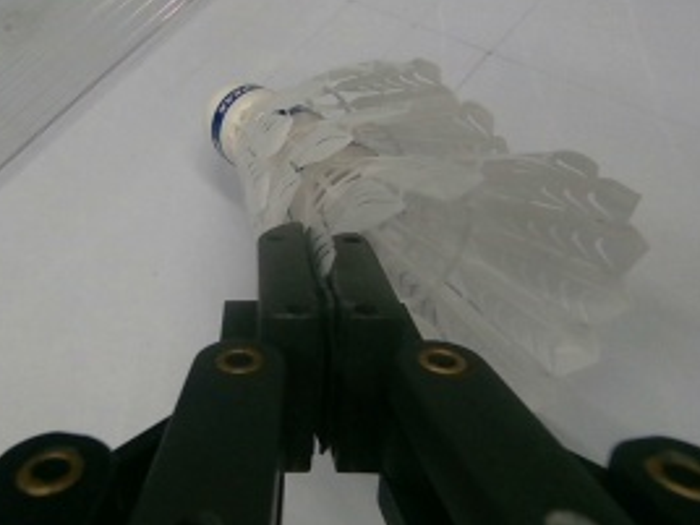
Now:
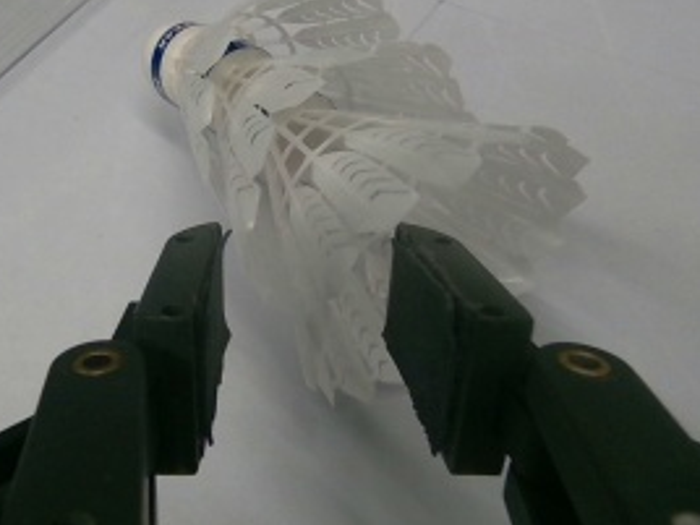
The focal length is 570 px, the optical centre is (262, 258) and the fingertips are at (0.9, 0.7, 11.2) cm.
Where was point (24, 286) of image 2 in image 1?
[85, 317]
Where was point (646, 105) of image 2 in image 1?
[695, 167]
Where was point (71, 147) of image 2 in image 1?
[128, 185]
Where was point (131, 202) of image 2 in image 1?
[185, 241]
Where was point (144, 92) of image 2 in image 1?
[199, 137]
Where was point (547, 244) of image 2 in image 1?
[611, 309]
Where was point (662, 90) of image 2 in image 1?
out of view
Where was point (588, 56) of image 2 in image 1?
[636, 114]
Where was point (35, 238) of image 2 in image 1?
[94, 272]
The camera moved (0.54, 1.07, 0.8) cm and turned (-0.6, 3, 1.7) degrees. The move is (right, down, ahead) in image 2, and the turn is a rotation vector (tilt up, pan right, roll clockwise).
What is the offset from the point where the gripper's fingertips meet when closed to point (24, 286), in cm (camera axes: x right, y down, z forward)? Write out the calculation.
In image 1: (85, 317)
Lens distortion: small
Corrected for the turn = (85, 317) rotated by (0.6, -3, -1.7) degrees = (54, 318)
Parallax in y = 318 - 286 = 32 px
Pixels from centre = 318 - 258 = 60 px
Depth = (focal length * move down - pixels from centre * move ahead) / parallax = (570 * 1.07 - 60 * 0.8) / 32 = (609.9 - 48) / 32 = 561.9 / 32 = 17.6 cm
Right of the camera = (x - centre x) * depth / focal length = (24 - 262) * 17.6 / 570 = -7.3 cm
Down from the camera = (y - centre y) * depth / focal length = (286 - 258) * 17.6 / 570 = 0.9 cm
Offset = (right, down, depth) - fingertips = (-7.3, 0.9, 17.6) - (0.9, 0.7, 11.2) = (-8.2, 0.2, 6.4) cm
Between the fingers? no
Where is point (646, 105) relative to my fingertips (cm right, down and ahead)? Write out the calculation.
In image 1: (695, 167)
Lens distortion: small
Corrected for the turn = (695, 167) rotated by (0.6, -3, -1.7) degrees = (648, 152)
Parallax in y = 152 - 105 = 47 px
Pixels from centre = 152 - 258 = -106 px
Depth = (focal length * move down - pixels from centre * move ahead) / parallax = (570 * 1.07 - (-106) * 0.8) / 47 = (609.9 - (-84.8)) / 47 = 694.7 / 47 = 14.8 cm
Right of the camera = (x - centre x) * depth / focal length = (646 - 262) * 14.8 / 570 = 10.0 cm
Down from the camera = (y - centre y) * depth / focal length = (105 - 258) * 14.8 / 570 = -4.0 cm
Offset = (right, down, depth) - fingertips = (10.0, -4.0, 14.8) - (0.9, 0.7, 11.2) = (9.1, -4.7, 3.6) cm
Between the fingers? no
